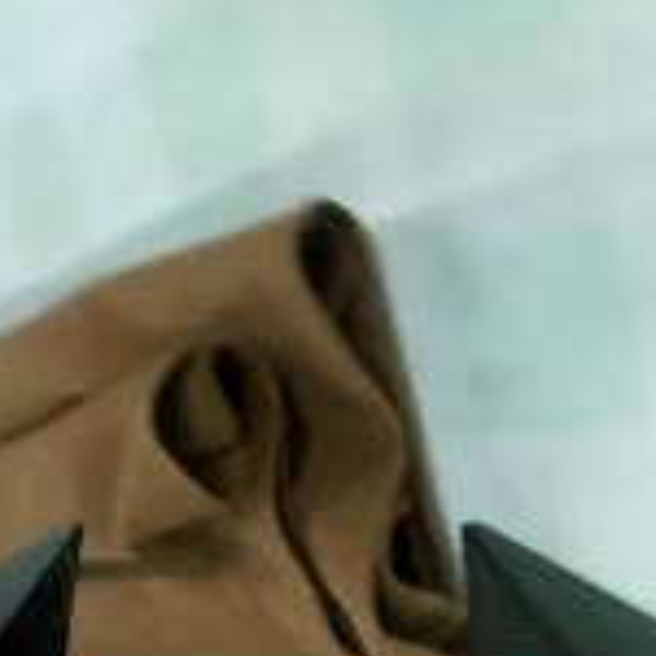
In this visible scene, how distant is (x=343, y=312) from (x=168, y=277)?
0.053 m

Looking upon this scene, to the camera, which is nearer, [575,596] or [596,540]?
[575,596]

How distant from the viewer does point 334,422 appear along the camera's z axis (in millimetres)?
260

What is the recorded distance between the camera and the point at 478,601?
185 mm

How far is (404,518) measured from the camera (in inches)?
10.25

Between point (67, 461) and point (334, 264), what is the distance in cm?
11.0

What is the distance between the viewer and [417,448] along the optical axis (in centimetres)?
25.8

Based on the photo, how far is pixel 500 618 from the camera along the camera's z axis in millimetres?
175

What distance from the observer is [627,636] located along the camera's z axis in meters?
0.143

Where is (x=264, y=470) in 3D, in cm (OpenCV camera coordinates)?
(-1.7, 3.8, 26.8)

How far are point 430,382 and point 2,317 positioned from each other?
7.36 inches

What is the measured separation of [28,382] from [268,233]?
0.338 feet

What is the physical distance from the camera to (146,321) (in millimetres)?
283

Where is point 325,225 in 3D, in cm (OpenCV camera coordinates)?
(-0.1, -2.6, 25.6)

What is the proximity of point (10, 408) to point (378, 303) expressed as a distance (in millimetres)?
132

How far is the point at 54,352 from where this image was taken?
0.989 feet

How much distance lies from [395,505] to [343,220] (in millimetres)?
73

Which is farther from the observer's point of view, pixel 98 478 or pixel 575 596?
pixel 98 478

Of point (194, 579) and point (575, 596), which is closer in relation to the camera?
point (575, 596)

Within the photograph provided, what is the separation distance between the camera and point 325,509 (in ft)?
0.877

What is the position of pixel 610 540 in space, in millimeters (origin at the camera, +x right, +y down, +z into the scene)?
(63, 48, 229)
